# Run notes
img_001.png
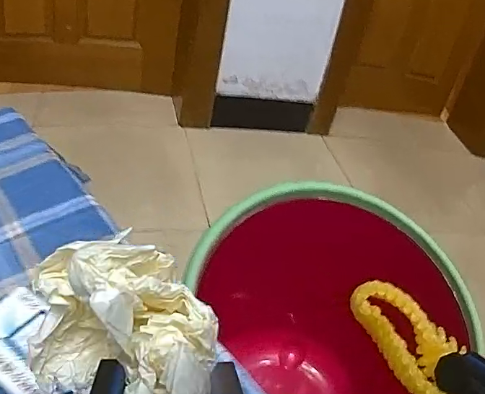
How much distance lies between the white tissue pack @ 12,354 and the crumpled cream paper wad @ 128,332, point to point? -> 12.6 centimetres.
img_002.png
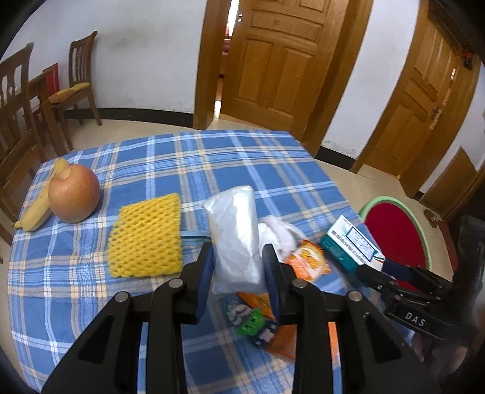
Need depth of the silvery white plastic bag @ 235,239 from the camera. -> 10.6 centimetres.
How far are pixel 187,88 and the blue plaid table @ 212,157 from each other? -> 115.6 centimetres.
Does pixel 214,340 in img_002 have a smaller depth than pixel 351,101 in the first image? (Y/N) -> Y.
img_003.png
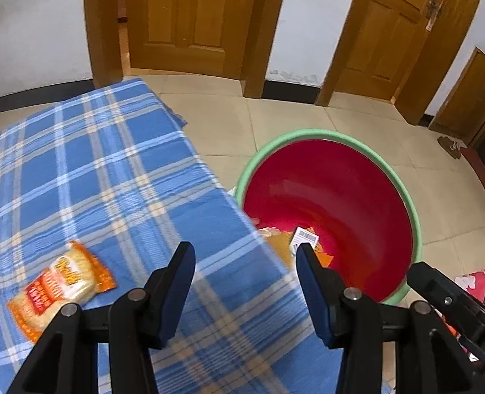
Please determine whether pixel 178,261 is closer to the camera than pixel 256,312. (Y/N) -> Y.
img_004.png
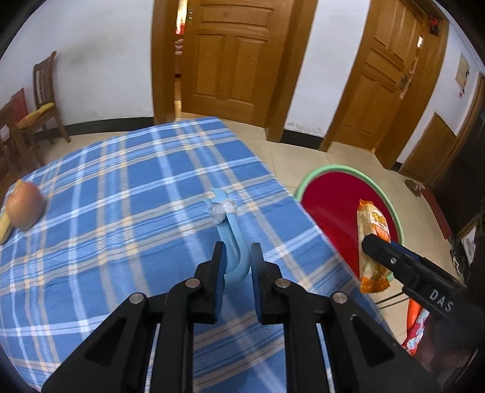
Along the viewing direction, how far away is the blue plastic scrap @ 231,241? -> 12.6 centimetres.
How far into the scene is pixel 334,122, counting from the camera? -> 121.2 centimetres.
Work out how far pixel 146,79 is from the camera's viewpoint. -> 96.7 centimetres.
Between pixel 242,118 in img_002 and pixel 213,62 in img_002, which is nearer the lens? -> Pixel 213,62 in img_002.
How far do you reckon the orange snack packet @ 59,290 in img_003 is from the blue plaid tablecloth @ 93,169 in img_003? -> 13.6 centimetres.
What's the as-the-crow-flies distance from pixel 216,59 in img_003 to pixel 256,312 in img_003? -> 148.7 centimetres.
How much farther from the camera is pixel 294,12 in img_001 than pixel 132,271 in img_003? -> 109.8 centimetres.
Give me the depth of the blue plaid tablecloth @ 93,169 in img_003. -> 22.2 centimetres.
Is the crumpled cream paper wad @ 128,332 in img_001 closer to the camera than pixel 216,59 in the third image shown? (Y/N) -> Y.
